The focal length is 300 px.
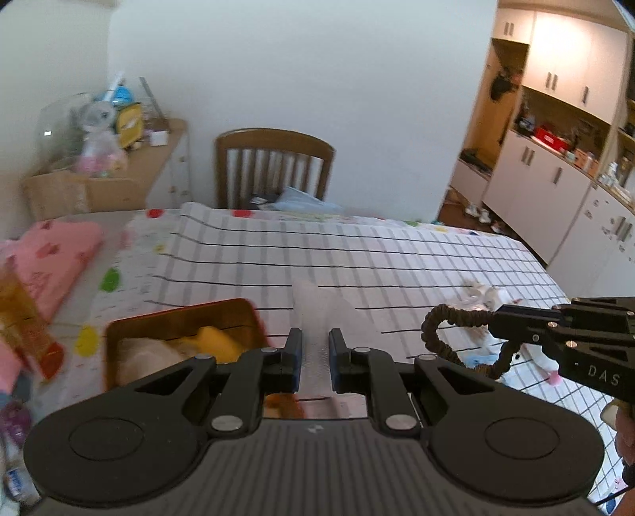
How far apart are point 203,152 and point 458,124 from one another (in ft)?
3.938

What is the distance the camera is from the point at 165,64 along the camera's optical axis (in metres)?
0.831

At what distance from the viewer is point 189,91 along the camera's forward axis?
3.056 feet

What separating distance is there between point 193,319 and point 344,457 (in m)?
0.322

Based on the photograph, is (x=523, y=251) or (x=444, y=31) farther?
(x=444, y=31)

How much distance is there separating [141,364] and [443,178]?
1553 mm

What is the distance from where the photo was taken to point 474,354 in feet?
1.304

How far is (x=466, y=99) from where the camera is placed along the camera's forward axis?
1.144m

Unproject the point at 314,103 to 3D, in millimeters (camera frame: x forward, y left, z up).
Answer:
(1074, 1, 648)

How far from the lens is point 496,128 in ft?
8.085

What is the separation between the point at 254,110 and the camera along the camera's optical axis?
1.045 metres

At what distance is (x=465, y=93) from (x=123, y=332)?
1.553m

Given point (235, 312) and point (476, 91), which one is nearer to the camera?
point (235, 312)

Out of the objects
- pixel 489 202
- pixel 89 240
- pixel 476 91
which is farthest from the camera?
pixel 489 202

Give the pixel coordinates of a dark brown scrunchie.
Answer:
(444, 318)

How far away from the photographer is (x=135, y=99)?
0.874m

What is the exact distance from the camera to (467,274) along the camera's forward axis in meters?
0.568

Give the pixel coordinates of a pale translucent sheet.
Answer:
[317, 302]

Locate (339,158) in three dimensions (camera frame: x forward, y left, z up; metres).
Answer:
(1.253, -0.109, 0.469)

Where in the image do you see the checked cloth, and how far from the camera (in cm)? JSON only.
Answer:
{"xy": [397, 254], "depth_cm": 57.6}
